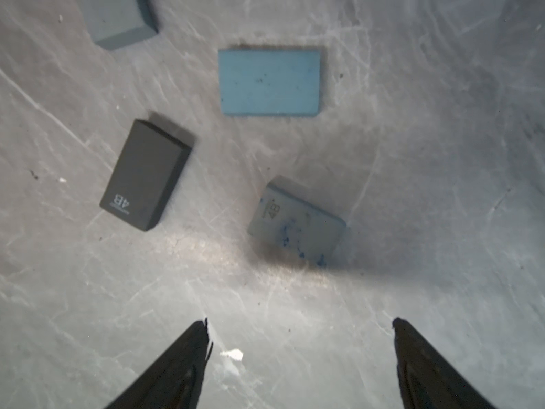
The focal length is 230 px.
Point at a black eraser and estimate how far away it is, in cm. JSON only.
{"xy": [153, 158], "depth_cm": 10.7}
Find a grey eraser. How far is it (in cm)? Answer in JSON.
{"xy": [288, 222], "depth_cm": 11.4}
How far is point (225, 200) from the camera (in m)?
0.122
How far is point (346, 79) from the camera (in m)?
0.111
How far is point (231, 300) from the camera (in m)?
0.132
